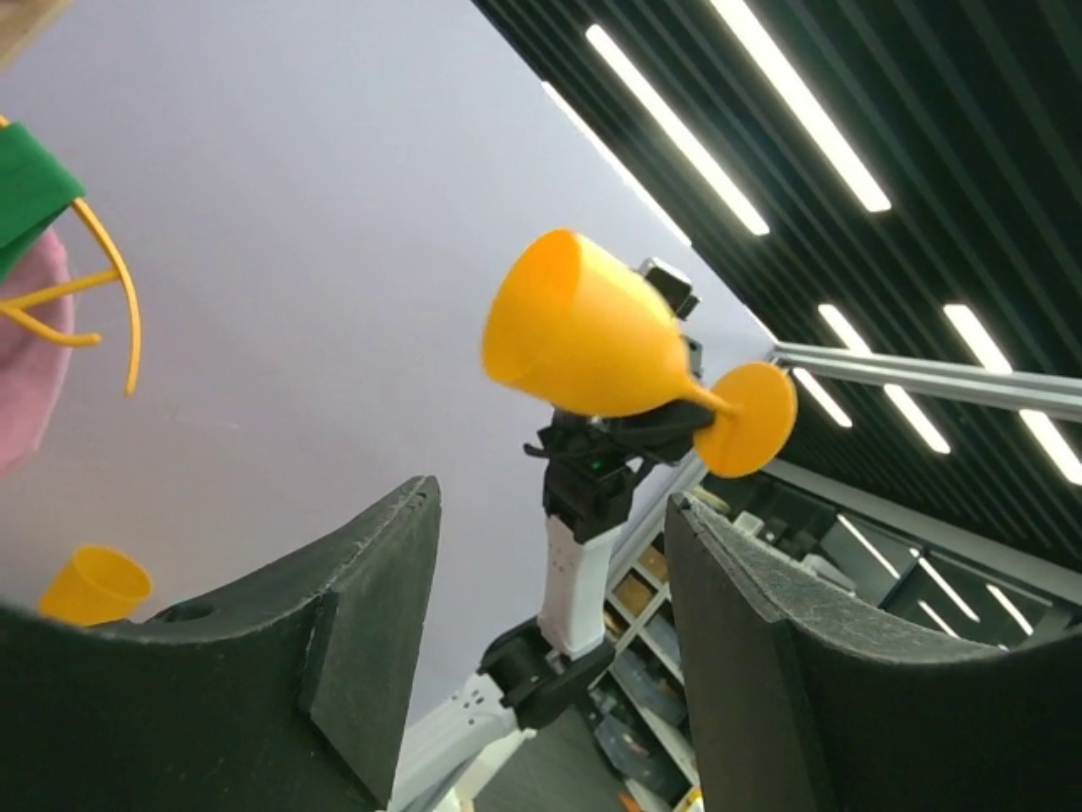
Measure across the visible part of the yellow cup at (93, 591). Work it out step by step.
Real span ≈ 7.6 cm
Edge pixels: (62, 570), (127, 613)
Span in pixels = sqrt((127 - 62)^2 + (613 - 570)^2) = 78 px
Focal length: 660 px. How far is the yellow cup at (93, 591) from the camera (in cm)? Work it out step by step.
Distance from the camera = focal length * real span / span in pixels = 660 * 7.6 / 78 = 64.3 cm
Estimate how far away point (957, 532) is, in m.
4.380
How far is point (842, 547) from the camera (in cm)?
478.0
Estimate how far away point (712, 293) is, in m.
1.003
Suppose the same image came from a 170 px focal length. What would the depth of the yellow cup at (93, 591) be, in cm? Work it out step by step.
Distance from the camera = focal length * real span / span in pixels = 170 * 7.6 / 78 = 16.6 cm
